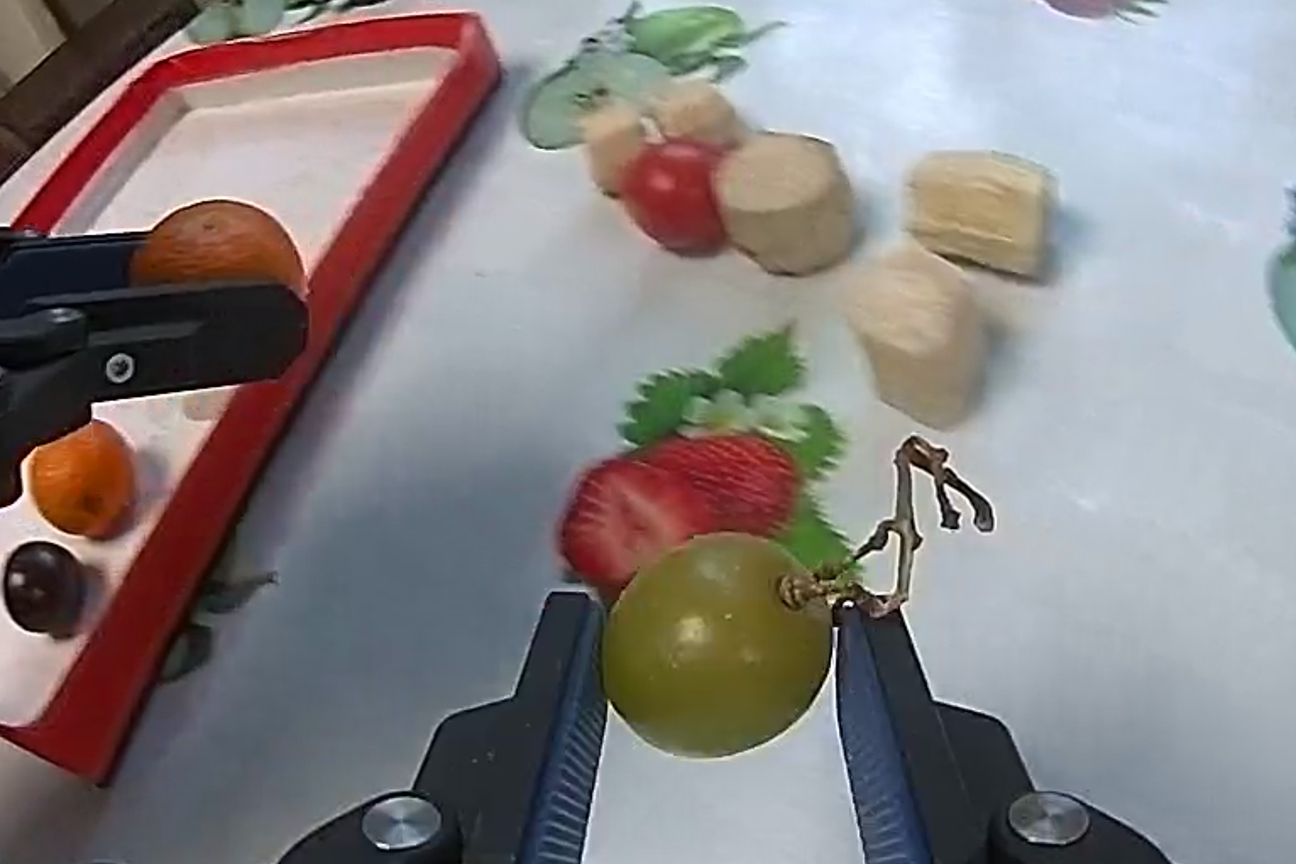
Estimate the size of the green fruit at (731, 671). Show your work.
True span ≈ 2.5 cm
Edges: (651, 563), (777, 733)
Apparent span = √((777 − 651)² + (733 − 563)²) = 212 px
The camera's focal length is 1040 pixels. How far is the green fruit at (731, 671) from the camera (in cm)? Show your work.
Distance from the camera = focal length × true span / apparent span = 1040 × 2.5 / 212 = 12.3 cm
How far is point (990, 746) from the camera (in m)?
0.088
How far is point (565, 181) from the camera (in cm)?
34.2
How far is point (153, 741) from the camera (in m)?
0.232
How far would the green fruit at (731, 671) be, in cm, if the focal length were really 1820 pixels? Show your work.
Distance from the camera = focal length × true span / apparent span = 1820 × 2.5 / 212 = 21.5 cm
